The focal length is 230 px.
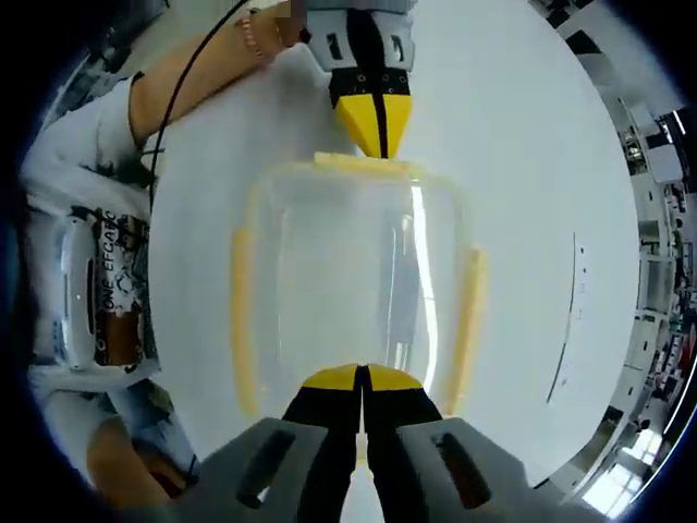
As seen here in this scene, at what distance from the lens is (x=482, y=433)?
0.233 metres

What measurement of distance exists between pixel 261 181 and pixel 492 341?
30.0 centimetres

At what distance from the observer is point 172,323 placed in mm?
181

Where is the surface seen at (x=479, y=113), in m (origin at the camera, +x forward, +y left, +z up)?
(0.220, -0.154, 0.196)

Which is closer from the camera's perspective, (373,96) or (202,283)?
(373,96)

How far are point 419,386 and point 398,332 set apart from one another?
0.127m

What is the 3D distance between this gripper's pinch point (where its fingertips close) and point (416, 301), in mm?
97

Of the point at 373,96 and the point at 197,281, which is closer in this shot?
the point at 373,96

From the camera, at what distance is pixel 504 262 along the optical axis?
226 mm

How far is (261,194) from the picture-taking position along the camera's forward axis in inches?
7.56

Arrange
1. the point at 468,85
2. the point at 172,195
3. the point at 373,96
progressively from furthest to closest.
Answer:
the point at 468,85 → the point at 172,195 → the point at 373,96

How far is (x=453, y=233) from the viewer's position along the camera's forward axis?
216 millimetres

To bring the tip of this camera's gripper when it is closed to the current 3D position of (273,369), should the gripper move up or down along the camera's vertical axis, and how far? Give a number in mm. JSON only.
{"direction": "down", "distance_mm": 46}

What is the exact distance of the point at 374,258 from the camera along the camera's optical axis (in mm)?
207

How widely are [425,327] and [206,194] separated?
25.6 cm

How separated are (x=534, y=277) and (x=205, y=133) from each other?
1.408 feet

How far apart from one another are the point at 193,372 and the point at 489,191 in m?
0.389

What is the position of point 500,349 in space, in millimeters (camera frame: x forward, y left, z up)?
(229, -169, -101)

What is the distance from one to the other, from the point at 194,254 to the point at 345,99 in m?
0.192

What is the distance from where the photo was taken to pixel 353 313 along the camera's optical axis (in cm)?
20.5

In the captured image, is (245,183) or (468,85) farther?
(468,85)

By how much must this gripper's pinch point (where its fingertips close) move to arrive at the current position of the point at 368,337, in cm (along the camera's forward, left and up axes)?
(8.0, 0.4, -1.1)

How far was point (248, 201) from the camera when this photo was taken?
0.191m

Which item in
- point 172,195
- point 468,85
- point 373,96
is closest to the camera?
point 373,96

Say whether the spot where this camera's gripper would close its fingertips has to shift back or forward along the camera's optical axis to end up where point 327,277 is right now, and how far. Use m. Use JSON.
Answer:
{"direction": "forward", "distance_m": 0.074}

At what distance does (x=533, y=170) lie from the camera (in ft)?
0.763

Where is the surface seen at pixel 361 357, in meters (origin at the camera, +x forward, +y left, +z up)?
(0.207, 0.000, -0.088)
